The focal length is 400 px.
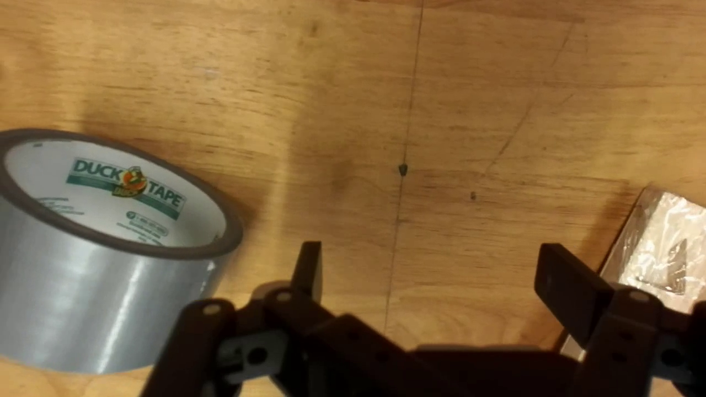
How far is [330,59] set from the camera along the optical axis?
192 mm

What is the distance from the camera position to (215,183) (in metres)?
0.204

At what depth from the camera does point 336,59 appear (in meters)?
0.192

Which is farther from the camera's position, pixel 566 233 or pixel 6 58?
pixel 566 233

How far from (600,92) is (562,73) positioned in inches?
0.96

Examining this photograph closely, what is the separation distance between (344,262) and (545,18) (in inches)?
6.30

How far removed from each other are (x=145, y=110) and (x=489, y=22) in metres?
0.169

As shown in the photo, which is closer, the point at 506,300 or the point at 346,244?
the point at 346,244

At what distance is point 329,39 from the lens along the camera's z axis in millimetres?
189

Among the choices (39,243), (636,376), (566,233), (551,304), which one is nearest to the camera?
(636,376)

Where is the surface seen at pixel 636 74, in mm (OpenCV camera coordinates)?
(145, -66, 209)

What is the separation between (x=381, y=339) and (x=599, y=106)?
0.191m

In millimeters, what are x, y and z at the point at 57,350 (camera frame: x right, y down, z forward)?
(-91, 45, 123)

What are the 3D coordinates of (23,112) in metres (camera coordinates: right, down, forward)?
(-0.151, -0.041, 0.185)

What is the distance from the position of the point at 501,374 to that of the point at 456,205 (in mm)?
140

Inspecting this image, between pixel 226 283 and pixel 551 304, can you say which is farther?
pixel 226 283

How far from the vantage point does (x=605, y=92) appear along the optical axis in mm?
211

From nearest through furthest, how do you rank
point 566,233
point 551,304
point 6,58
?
1. point 551,304
2. point 6,58
3. point 566,233

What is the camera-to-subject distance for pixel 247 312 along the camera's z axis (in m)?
0.115

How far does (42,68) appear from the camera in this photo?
0.181 m

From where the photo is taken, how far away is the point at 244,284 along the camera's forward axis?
0.223 m

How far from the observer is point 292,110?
0.647 ft

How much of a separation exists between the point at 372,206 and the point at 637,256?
0.494 feet
